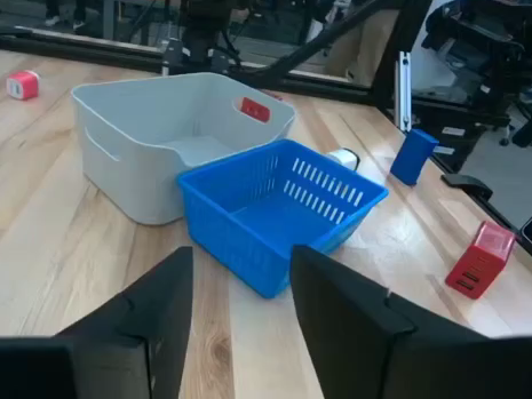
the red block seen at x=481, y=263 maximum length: 6 cm
